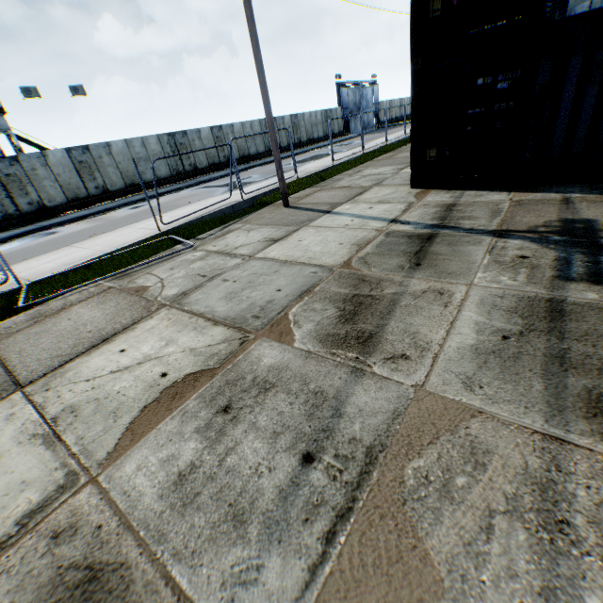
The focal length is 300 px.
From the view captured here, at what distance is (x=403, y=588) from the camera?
154 cm

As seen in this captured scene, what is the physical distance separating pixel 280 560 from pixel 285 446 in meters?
0.71

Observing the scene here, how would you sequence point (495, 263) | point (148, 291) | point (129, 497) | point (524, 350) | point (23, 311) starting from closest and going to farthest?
point (129, 497) < point (524, 350) < point (495, 263) < point (148, 291) < point (23, 311)

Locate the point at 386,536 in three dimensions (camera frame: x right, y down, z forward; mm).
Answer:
(492, 1358, 1741)

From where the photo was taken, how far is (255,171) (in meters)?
22.6

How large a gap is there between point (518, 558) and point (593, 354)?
193cm

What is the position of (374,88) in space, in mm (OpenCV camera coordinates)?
(10898, -31852, 45000)

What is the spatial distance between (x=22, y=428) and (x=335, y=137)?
1718 inches

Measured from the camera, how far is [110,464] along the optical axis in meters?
2.48

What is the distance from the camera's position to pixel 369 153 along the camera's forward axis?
18297 mm

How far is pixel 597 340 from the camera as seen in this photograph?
2721 millimetres

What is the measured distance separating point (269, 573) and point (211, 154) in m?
28.7

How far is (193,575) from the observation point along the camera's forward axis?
1741 mm

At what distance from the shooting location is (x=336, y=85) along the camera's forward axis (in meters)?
38.3

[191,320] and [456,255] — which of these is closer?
[191,320]

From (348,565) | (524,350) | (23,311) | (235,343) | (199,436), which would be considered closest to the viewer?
(348,565)

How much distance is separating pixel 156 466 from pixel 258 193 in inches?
470

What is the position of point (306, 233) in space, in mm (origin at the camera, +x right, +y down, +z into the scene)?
(119, -1568, 6922)

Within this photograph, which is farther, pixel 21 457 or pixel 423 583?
pixel 21 457

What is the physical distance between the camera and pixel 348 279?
4.59m

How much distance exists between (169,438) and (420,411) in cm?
213

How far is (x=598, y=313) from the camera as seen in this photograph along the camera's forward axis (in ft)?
9.91

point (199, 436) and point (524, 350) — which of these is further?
point (524, 350)
